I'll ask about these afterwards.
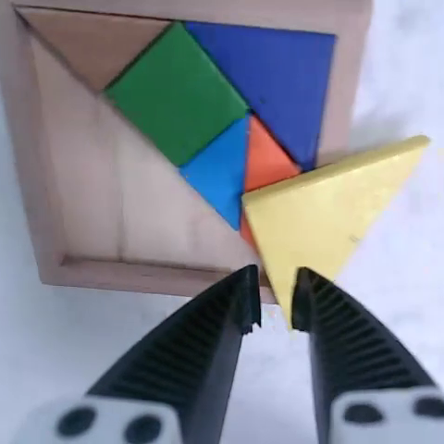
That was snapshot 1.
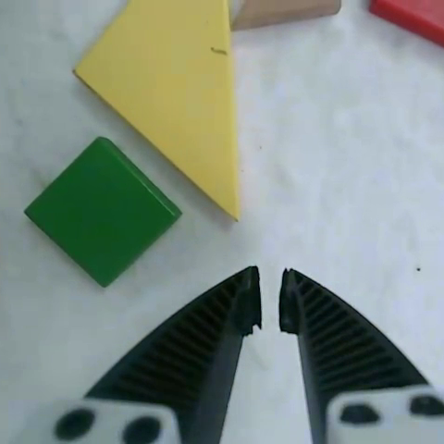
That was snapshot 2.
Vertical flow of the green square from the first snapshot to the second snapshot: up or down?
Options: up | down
down
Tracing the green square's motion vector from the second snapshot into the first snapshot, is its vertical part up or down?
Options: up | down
up
